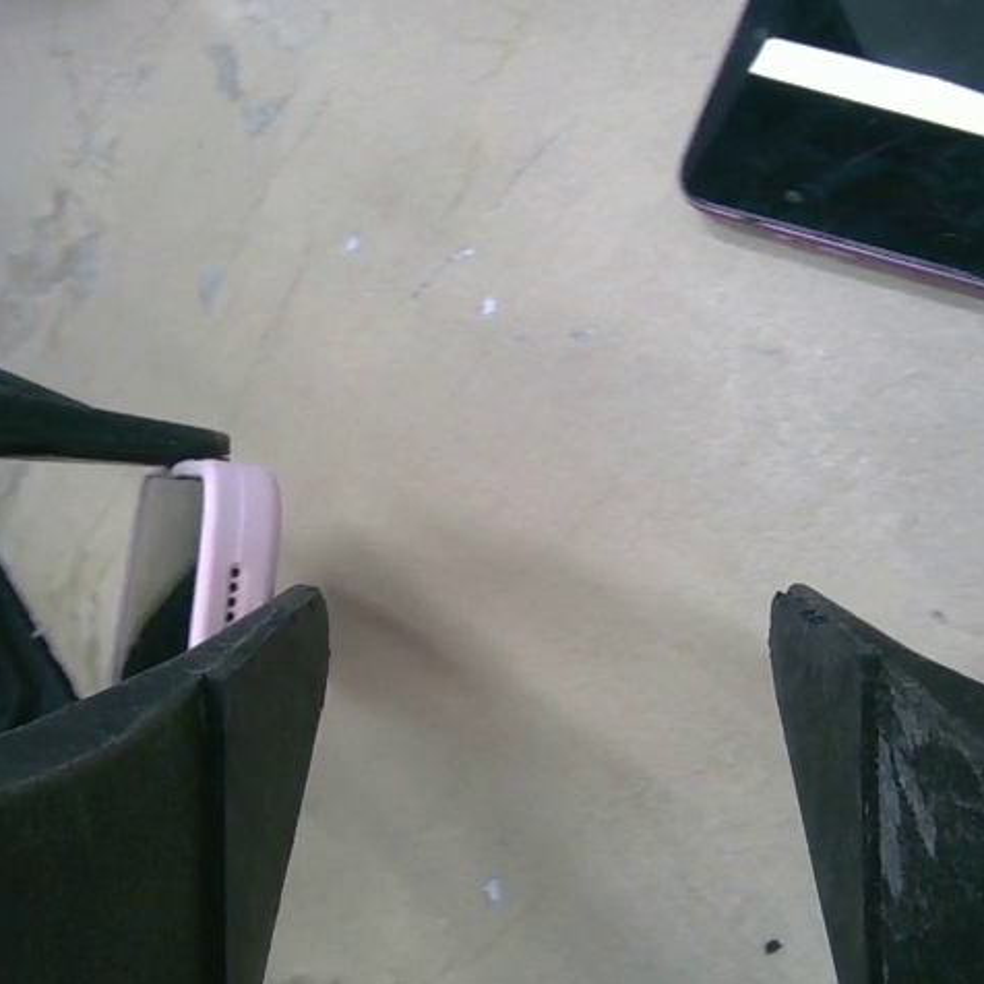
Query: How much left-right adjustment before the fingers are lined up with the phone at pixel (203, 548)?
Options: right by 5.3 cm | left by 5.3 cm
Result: left by 5.3 cm
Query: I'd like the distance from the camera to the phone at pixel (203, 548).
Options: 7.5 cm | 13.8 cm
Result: 13.8 cm
